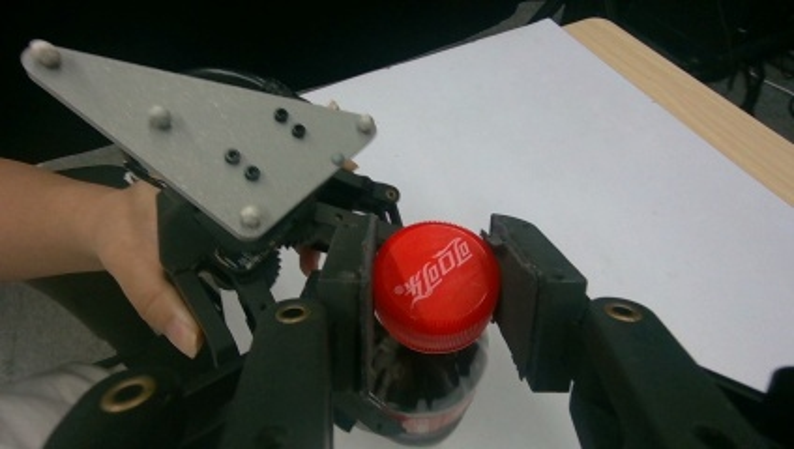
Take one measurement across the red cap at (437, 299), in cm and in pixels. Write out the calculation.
Actual size ≈ 3.1 cm
Opposite edges: (437, 221), (437, 354)
Size in pixels = 354 − 221 = 133 px
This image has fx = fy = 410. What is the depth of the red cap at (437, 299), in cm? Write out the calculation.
Depth = focal length × actual size / size in pixels = 410 × 3.1 / 133 = 9.6 cm
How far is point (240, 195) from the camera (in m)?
0.105
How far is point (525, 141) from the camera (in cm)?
41.5
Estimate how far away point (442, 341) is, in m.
0.087
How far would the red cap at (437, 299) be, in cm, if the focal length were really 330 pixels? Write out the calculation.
Depth = focal length × actual size / size in pixels = 330 × 3.1 / 133 = 7.7 cm
